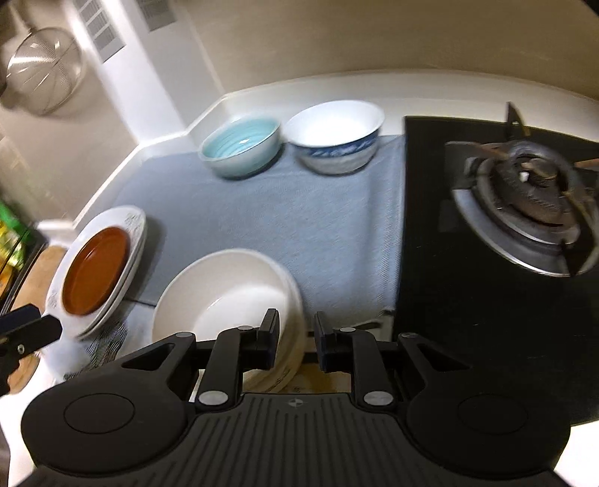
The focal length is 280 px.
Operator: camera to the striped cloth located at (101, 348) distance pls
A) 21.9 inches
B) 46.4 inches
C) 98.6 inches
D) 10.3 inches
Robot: D)
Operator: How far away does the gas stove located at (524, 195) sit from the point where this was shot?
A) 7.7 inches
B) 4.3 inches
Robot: A)
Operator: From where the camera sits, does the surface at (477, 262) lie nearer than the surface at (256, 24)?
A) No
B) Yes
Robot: B)
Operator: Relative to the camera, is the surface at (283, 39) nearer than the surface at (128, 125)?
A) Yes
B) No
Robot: A)
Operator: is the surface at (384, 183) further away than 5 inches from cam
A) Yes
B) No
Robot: A)
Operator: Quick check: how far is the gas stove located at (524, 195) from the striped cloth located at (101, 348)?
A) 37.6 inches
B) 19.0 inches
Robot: B)
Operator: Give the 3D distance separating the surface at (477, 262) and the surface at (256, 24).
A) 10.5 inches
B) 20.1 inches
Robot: B)
